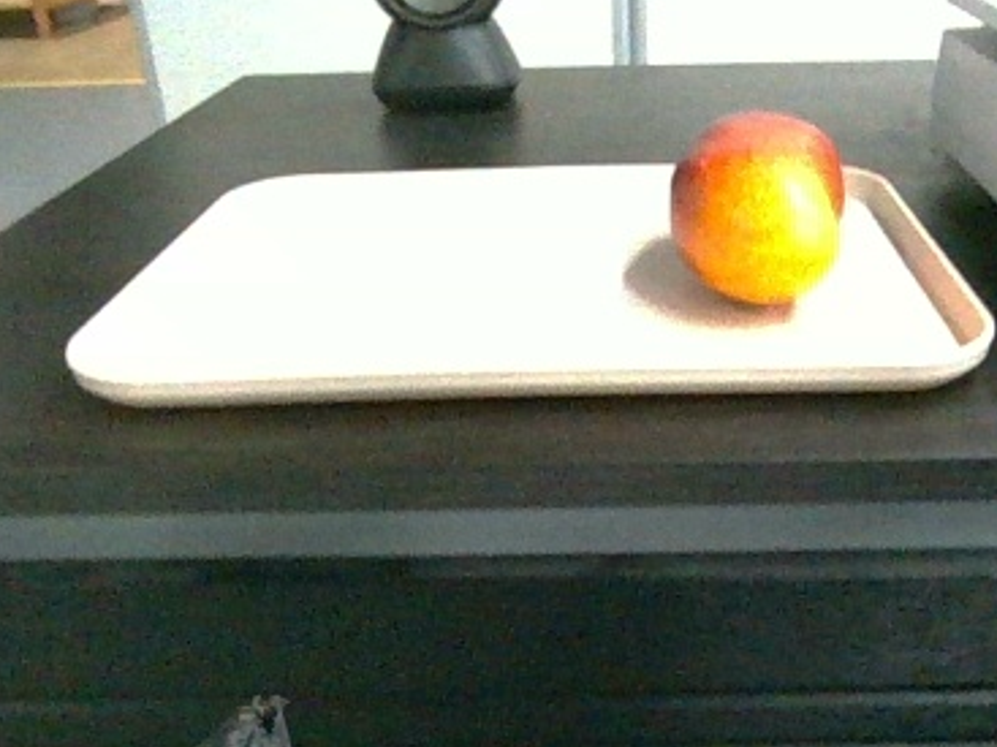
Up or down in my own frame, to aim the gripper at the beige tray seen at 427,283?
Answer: You'd move down.
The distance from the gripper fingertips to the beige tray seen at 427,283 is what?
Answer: About 0.365 meters straight-line.
